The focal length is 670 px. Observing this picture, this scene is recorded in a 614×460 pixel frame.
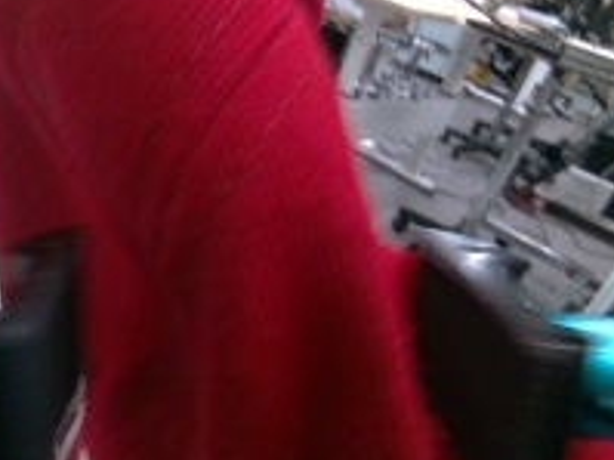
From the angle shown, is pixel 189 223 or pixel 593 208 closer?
pixel 189 223

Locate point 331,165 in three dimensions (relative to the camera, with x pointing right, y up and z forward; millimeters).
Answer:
(3, 8, 88)

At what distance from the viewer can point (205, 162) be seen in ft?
0.276

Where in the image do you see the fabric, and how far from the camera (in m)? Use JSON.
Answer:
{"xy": [223, 260], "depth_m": 0.085}

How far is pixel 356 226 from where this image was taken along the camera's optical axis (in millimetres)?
88

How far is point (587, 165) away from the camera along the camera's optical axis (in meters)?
3.347

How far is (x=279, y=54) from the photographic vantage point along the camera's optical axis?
86 mm

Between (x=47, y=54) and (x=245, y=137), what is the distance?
1.18 inches

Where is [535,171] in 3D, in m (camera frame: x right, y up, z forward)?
(1.091, 0.285, 3.558)

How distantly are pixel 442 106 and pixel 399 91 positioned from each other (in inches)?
10.78

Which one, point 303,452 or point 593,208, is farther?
point 593,208

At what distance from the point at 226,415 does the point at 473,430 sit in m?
0.031

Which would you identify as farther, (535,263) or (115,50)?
(535,263)

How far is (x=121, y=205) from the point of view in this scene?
0.089 m

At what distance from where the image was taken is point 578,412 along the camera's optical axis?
78 mm

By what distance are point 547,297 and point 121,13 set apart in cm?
245.3

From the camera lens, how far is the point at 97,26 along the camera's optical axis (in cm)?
8.4

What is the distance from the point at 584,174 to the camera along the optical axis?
128.42 inches
